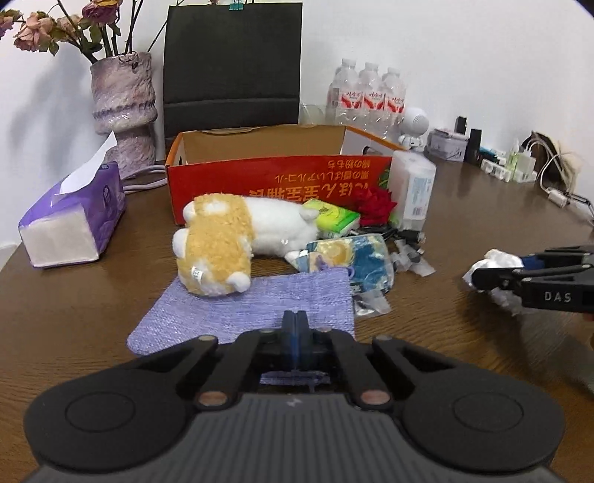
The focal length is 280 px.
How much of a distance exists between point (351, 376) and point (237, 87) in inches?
19.78

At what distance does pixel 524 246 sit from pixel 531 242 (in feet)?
0.12

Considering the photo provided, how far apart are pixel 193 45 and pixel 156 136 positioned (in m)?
0.22

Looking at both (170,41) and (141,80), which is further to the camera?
(141,80)

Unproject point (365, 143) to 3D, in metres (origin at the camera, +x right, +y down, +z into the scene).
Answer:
(0.128, -0.193, 0.471)

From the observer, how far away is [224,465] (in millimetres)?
37

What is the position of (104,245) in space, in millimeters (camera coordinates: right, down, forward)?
(-204, -5, 246)

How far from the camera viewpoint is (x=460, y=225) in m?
0.33

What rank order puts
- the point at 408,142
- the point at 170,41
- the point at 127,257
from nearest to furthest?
the point at 127,257, the point at 170,41, the point at 408,142

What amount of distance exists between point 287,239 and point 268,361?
151mm

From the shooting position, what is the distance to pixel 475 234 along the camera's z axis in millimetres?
316

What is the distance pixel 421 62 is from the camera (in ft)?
1.89

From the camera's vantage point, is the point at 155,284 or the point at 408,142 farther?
the point at 408,142

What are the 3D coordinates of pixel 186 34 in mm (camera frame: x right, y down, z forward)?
(-191, -378, 351)

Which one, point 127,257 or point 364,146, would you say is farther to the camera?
point 364,146

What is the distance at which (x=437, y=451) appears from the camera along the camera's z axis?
3.8cm

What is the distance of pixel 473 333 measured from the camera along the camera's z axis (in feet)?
0.59

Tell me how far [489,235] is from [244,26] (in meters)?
0.53

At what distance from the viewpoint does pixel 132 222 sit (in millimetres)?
304

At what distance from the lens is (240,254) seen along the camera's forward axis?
0.605ft

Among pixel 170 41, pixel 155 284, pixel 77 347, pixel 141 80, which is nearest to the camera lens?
pixel 77 347

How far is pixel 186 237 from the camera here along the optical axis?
182 millimetres

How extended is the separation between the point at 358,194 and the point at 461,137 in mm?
598
